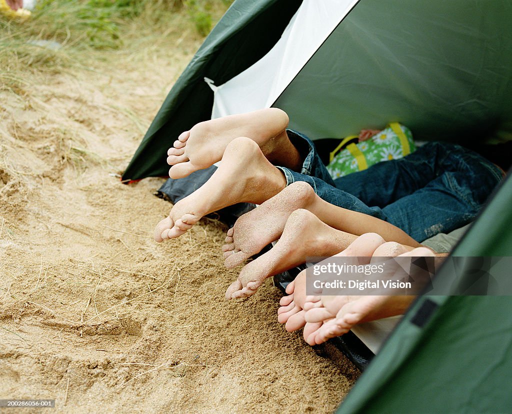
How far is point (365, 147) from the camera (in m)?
1.911
